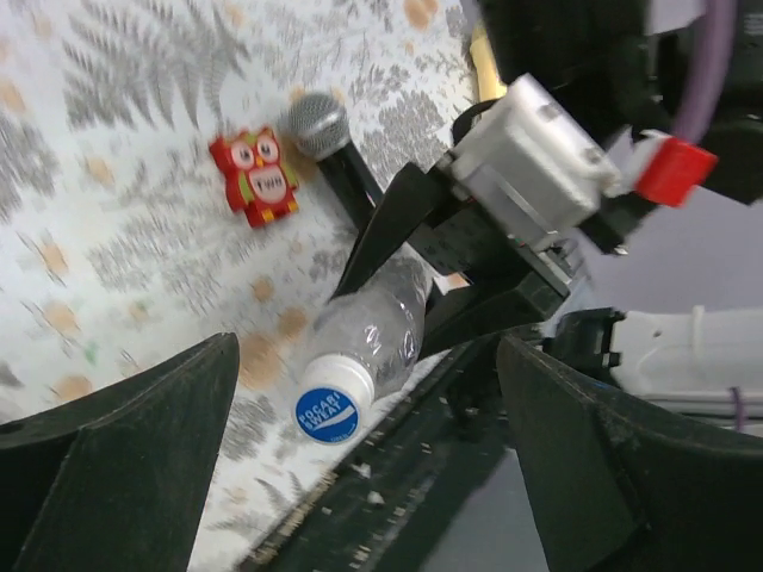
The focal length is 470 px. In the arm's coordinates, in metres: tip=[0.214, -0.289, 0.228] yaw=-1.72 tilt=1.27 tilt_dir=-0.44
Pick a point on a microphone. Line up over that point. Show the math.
Microphone: pixel (316, 118)
Where the gripper would land: (149, 383)
Offset right in the image: about 0.079 m
Offset up in the image: about 0.203 m
Image right, in the arm's axes = (cos(yaw), sin(yaw)) = (cos(-1.72), sin(-1.72)) = (-0.149, -0.989)
Image up, in the arm's axes = (-sin(yaw), cos(yaw)) = (0.989, -0.149)
Move = offset right * image right + offset up * image up = 0.079 * (-0.149, -0.989) + 0.203 * (0.989, -0.149) = (0.189, -0.108) m
New position = tip + move = (0.214, -0.289) + (0.189, -0.108) = (0.403, -0.397) m
Length of the move = sqrt(0.189^2 + (-0.108)^2) = 0.218 m
Lined up before the move (within 0.02 m)? 0.218 >= 0.02, so no
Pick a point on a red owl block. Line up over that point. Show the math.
Red owl block: pixel (260, 184)
Where the gripper would land: (149, 383)
Offset right in the image: about 0.051 m
Offset up in the image: about 0.147 m
Image right, in the arm's axes = (cos(yaw), sin(yaw)) = (cos(-1.72), sin(-1.72)) = (-0.149, -0.989)
Image up, in the arm's axes = (-sin(yaw), cos(yaw)) = (0.989, -0.149)
Move = offset right * image right + offset up * image up = 0.051 * (-0.149, -0.989) + 0.147 * (0.989, -0.149) = (0.138, -0.072) m
New position = tip + move = (0.214, -0.289) + (0.138, -0.072) = (0.352, -0.361) m
Length of the move = sqrt(0.138^2 + (-0.072)^2) = 0.156 m
Lined up before the move (within 0.02 m)? 0.156 >= 0.02, so no
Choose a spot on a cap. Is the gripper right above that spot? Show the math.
Cap: pixel (337, 392)
Where the gripper would land: (149, 383)
Offset right in the image: about 0.012 m
Offset up in the image: about -0.012 m
Image right, in the arm's axes = (cos(yaw), sin(yaw)) = (cos(-1.72), sin(-1.72)) = (-0.149, -0.989)
Image up, in the arm's axes = (-sin(yaw), cos(yaw)) = (0.989, -0.149)
Move = offset right * image right + offset up * image up = 0.012 * (-0.149, -0.989) + (-0.012) * (0.989, -0.149) = (-0.014, -0.010) m
New position = tip + move = (0.214, -0.289) + (-0.014, -0.010) = (0.200, -0.299) m
Length of the move = sqrt((-0.014)^2 + (-0.010)^2) = 0.017 m
Lined up (within 0.02 m)? 0.017 < 0.02, so yes
